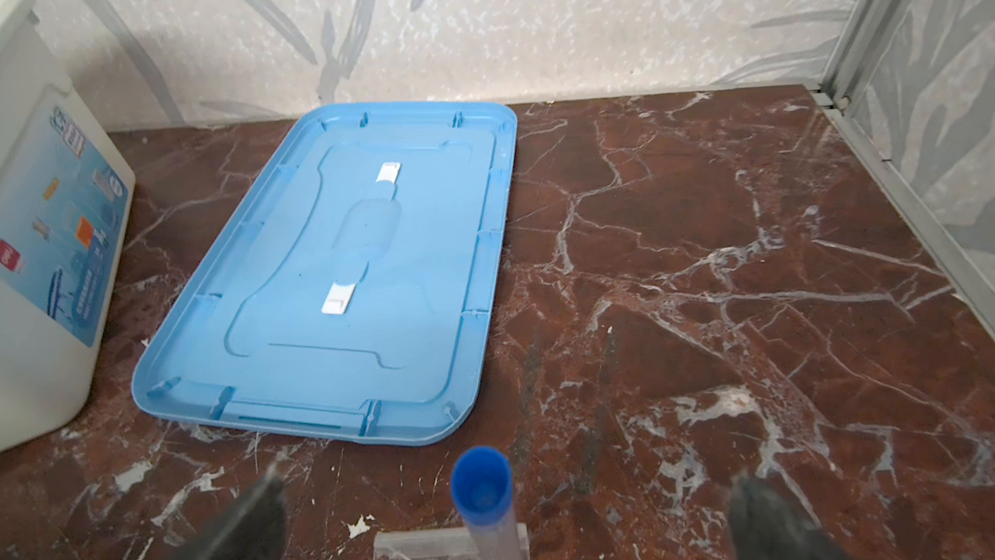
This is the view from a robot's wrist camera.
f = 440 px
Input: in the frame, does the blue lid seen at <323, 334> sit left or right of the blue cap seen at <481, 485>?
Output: left
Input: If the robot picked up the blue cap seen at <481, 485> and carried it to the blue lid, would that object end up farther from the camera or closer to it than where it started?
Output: farther
